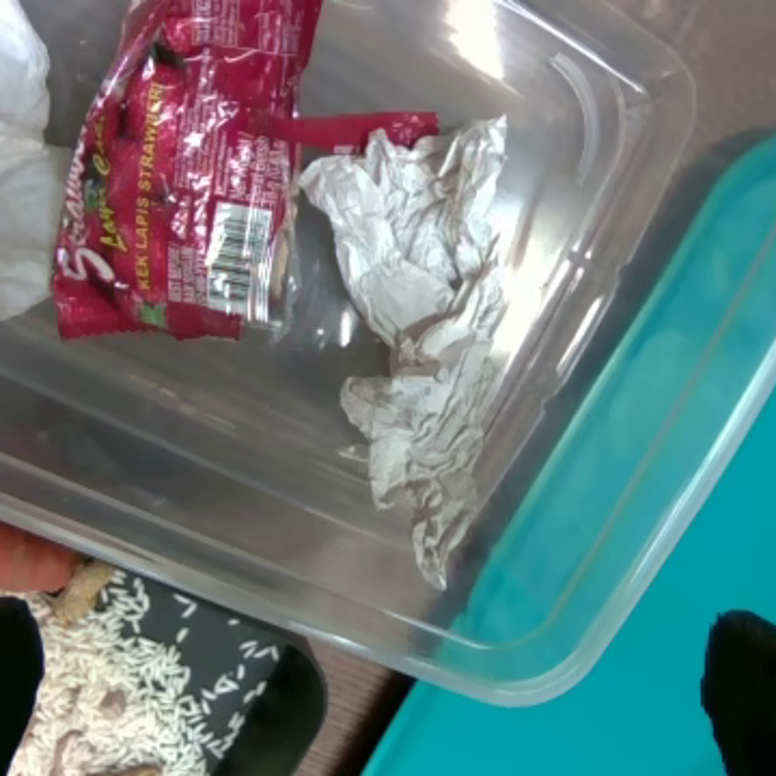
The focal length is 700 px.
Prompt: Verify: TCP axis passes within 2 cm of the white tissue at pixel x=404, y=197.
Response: no

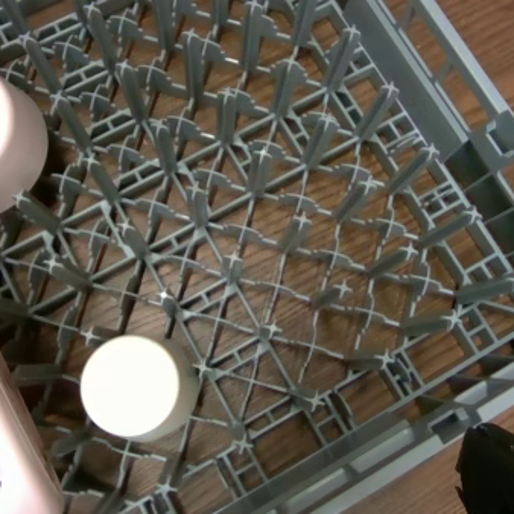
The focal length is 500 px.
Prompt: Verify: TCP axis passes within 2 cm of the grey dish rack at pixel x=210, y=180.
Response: no

